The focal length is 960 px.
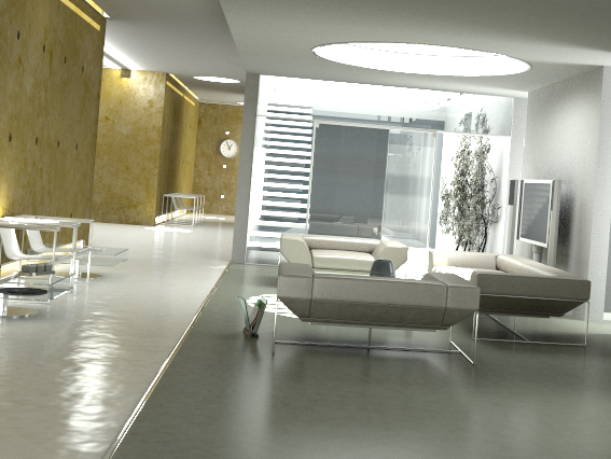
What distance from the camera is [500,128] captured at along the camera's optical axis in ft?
45.1

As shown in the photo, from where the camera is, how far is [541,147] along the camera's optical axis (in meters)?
12.0

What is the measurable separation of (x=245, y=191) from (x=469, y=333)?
19.3 ft

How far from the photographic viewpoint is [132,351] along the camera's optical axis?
22.0 feet

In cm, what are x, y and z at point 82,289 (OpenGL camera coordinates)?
(-220, -58, -980)

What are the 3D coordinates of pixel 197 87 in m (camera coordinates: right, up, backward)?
(-2.65, 3.51, -23.83)

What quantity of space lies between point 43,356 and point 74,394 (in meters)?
1.09

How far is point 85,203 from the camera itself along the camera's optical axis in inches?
532

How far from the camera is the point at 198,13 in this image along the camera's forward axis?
491 inches

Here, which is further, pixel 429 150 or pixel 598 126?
pixel 429 150

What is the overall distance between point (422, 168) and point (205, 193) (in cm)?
1575

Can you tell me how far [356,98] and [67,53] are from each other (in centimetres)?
411

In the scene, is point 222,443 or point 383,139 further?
point 383,139

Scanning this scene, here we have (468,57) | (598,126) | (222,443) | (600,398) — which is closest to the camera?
(222,443)

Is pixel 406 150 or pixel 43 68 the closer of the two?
pixel 43 68

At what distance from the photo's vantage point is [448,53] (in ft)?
38.3

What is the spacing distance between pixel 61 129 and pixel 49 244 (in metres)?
1.44

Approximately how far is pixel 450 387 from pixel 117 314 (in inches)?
132

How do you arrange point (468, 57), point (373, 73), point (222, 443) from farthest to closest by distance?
point (373, 73), point (468, 57), point (222, 443)

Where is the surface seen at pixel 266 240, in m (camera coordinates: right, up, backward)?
(-0.54, -0.16, -13.75)

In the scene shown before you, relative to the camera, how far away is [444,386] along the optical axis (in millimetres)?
6178

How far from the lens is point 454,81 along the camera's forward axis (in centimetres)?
1241

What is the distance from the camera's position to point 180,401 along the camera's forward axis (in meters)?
5.38
